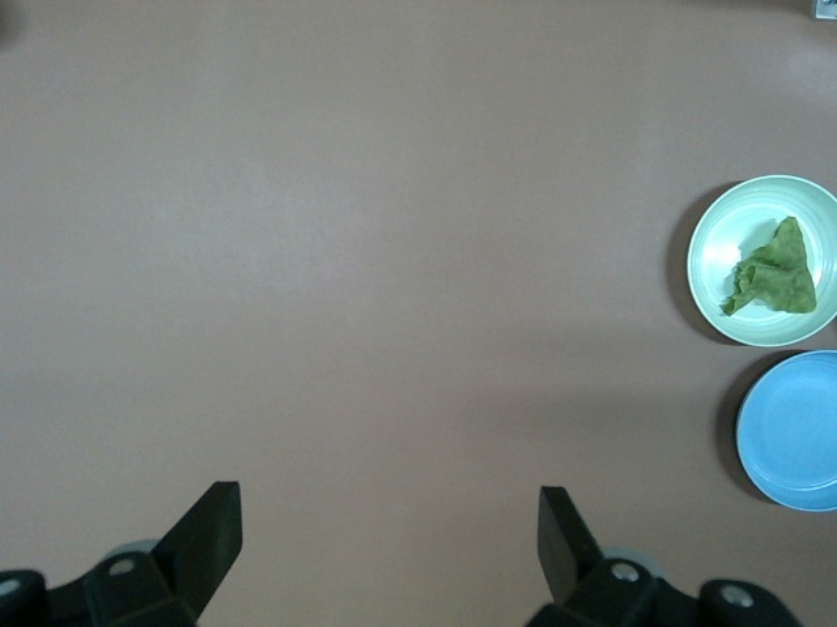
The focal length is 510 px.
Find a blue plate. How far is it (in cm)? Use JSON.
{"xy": [791, 431], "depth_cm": 61.9}
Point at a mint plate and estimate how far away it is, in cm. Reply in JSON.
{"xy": [714, 255], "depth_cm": 59.9}
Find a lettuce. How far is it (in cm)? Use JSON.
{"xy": [774, 272], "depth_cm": 58.7}
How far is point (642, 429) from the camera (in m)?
0.62
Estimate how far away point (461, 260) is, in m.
0.61
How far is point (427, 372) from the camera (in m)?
0.62
